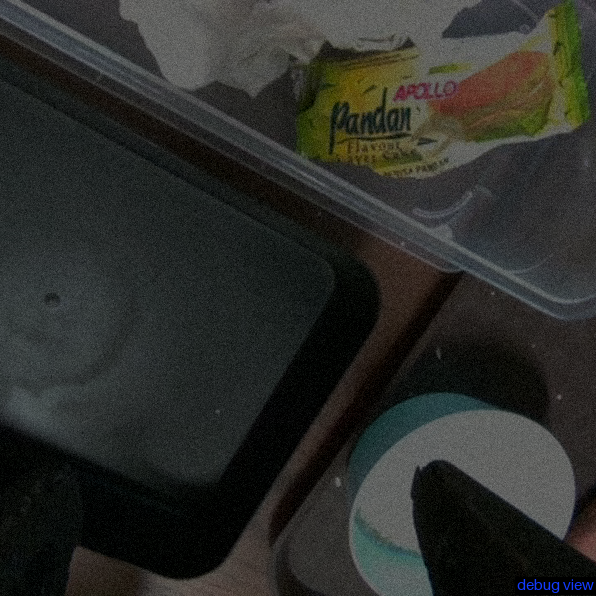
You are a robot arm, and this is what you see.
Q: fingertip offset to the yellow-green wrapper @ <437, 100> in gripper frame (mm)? Right: 91 millimetres / up: 45 millimetres / forward: 194 millimetres
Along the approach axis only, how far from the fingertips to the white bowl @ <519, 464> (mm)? Roughly 149 millimetres
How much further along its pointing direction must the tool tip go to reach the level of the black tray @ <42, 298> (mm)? Roughly 169 millimetres
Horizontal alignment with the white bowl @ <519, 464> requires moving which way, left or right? Right
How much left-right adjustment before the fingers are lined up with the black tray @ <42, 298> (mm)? Left: 100 millimetres
